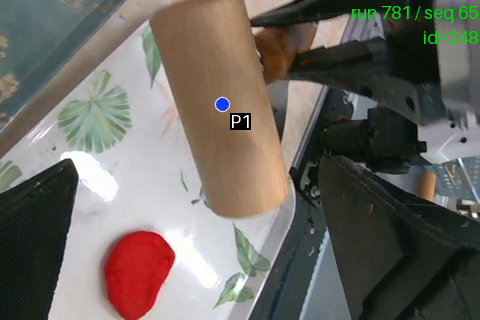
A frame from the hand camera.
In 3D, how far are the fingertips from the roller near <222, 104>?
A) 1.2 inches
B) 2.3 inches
A

